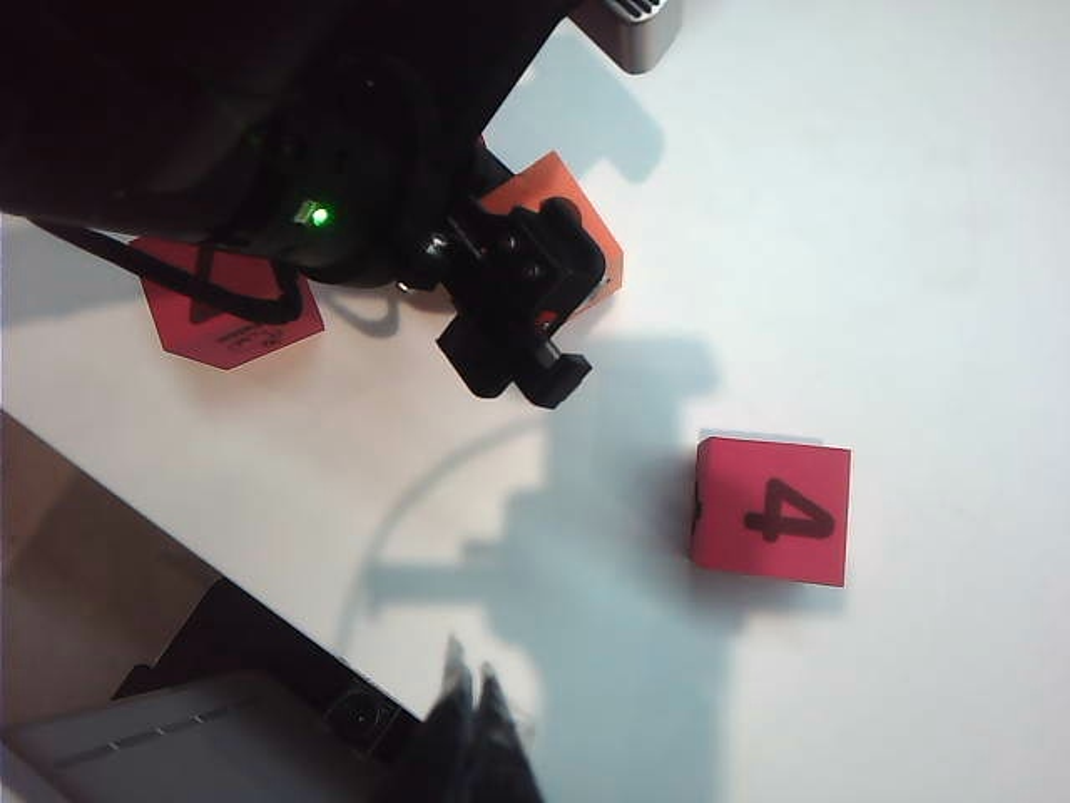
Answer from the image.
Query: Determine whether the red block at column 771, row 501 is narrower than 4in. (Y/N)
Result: Y
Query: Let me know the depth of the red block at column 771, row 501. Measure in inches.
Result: 11.0in from the camera.
